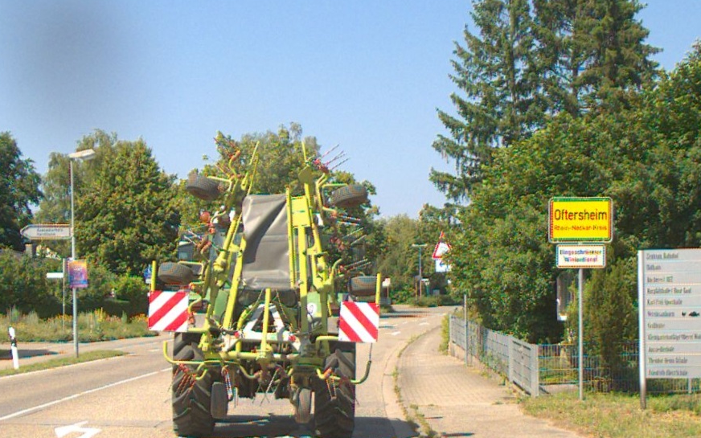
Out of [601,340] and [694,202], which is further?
[694,202]

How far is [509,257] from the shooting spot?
26.1 m

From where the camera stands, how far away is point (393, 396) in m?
24.5

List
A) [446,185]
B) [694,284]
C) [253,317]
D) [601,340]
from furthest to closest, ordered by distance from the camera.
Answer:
[446,185] > [601,340] > [694,284] > [253,317]

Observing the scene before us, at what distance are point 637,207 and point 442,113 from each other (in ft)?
149

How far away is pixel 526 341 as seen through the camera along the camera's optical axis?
26.4 meters

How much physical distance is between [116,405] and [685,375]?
9.11 m

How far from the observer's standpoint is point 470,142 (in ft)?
224

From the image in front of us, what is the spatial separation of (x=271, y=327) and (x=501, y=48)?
5659cm

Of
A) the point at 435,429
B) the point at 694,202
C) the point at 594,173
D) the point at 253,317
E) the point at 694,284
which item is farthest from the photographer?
the point at 594,173

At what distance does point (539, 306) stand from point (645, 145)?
3.84 meters

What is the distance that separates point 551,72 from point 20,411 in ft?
171

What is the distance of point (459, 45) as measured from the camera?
70.3 meters

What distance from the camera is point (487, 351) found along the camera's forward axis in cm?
3056

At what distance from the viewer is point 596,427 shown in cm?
1605

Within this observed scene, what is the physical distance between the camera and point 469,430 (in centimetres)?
1706

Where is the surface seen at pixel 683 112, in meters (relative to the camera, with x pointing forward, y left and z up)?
(26.14, -6.59, 1.99)

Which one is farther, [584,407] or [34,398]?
[34,398]

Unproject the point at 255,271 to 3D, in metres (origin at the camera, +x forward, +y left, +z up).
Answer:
(13.75, 1.01, -0.53)

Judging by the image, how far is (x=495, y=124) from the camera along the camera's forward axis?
6828 cm

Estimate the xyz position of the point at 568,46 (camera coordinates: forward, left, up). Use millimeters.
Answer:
(66131, -10902, 8208)

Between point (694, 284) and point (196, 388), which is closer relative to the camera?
point (196, 388)

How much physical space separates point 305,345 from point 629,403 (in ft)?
23.7
